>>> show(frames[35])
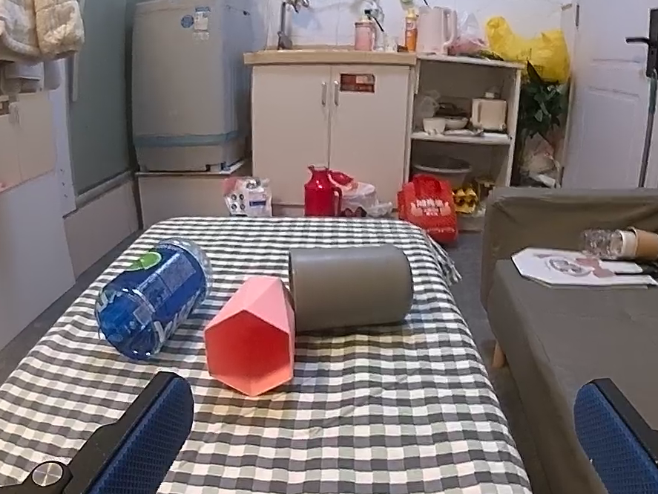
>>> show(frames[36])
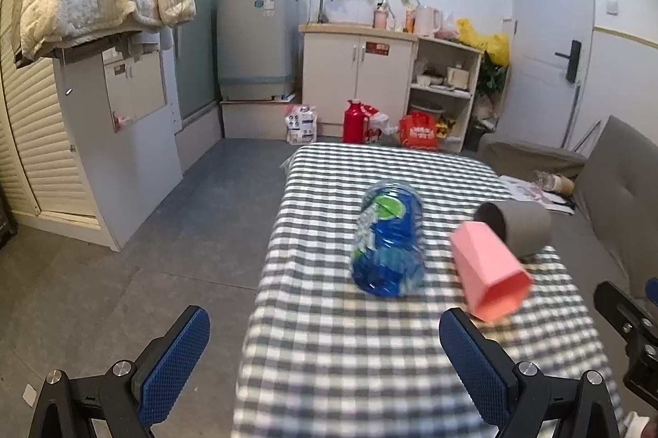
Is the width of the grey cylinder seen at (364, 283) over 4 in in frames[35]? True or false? False
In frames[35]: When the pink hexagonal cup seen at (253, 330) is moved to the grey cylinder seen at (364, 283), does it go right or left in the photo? Right
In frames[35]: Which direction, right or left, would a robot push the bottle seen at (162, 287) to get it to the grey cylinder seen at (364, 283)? Right
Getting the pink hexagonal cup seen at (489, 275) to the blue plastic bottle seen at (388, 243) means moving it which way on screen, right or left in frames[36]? Left
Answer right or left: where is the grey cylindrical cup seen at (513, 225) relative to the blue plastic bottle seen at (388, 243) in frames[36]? Right
